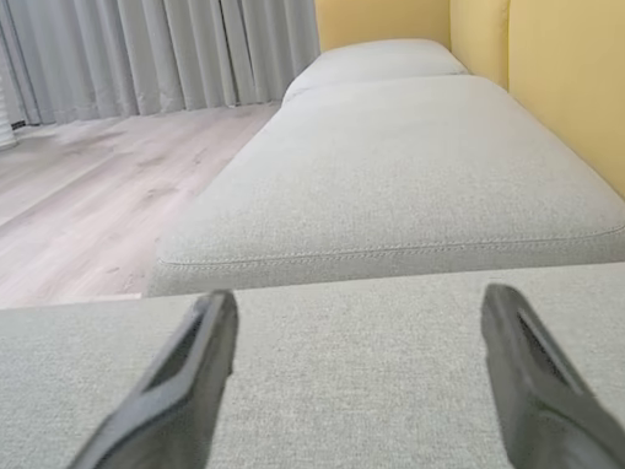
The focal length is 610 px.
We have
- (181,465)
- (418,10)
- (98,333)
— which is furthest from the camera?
(418,10)

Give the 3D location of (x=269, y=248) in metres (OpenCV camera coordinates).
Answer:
(-0.045, 0.016, 0.642)

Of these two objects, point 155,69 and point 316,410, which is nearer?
point 316,410

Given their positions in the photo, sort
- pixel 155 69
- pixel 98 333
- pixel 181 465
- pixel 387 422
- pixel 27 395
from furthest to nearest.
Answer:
1. pixel 155 69
2. pixel 98 333
3. pixel 27 395
4. pixel 387 422
5. pixel 181 465

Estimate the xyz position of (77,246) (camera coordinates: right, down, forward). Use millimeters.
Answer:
(-652, 35, 1733)

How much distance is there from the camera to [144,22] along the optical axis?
364.9 centimetres

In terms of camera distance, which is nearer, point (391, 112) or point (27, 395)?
point (27, 395)

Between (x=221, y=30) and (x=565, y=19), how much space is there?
291.5 centimetres

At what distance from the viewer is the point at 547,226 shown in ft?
1.970

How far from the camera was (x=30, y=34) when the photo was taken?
3732 millimetres

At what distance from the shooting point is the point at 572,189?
0.665 m

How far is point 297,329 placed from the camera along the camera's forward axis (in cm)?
38.3

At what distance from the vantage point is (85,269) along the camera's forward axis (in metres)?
1.563

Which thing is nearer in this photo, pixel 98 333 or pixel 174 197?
pixel 98 333

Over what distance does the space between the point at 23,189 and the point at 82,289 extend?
117.6cm

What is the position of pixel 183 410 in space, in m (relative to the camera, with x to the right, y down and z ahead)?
(-0.017, 0.024, 0.082)

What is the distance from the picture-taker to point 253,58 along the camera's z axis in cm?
365.5

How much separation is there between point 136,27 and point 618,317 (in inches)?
147.31

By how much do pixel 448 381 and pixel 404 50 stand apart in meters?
2.050

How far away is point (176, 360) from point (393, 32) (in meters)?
2.792

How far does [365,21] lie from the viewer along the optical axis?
272.9 centimetres

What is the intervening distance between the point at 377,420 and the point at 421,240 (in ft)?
1.136

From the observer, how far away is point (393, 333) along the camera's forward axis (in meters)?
0.365
